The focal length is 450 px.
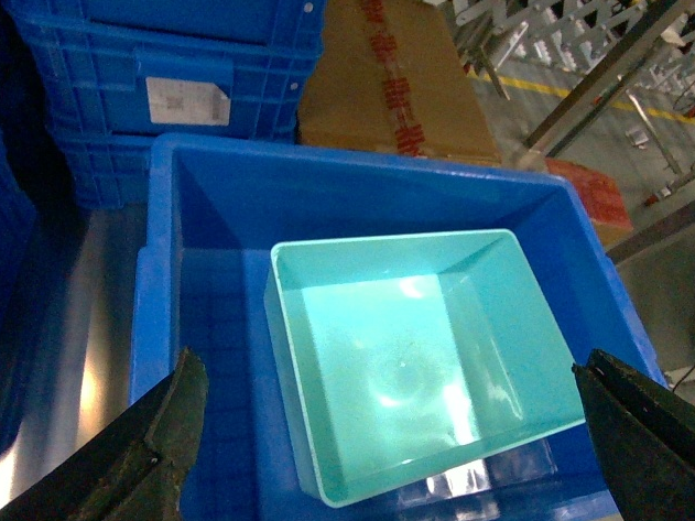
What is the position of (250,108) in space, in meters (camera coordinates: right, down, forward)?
(-0.125, -0.196, 0.584)

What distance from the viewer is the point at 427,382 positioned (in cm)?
53.8

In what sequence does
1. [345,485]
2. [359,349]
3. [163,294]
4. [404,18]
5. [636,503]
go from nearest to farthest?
[636,503] → [163,294] → [345,485] → [359,349] → [404,18]

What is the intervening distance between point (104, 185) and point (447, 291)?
51.0 centimetres

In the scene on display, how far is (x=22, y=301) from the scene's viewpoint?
0.540 m

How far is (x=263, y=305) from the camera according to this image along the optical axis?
1.702ft

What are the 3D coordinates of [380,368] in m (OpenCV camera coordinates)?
(0.039, 0.128, 0.526)

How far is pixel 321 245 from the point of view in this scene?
454 millimetres

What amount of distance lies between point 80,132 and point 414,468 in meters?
0.544

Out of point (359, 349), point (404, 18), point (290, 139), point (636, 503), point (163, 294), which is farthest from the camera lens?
point (404, 18)

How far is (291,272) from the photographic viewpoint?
0.495 m

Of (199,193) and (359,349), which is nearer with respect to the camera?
(199,193)

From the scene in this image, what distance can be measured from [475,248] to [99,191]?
1.755ft

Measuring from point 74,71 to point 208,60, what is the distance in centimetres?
13.8

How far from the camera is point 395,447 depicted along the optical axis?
488 mm

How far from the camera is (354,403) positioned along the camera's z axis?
0.496 meters

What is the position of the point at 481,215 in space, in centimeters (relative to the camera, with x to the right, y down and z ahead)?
(16.8, -5.7, 56.0)

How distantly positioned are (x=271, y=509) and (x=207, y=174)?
1.062 feet

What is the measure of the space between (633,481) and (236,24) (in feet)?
1.731

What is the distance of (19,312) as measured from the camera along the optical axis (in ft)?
1.750

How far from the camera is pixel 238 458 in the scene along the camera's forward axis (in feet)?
1.432

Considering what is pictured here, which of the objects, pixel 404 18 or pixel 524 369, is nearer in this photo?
pixel 524 369

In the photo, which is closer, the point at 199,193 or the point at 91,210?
the point at 199,193
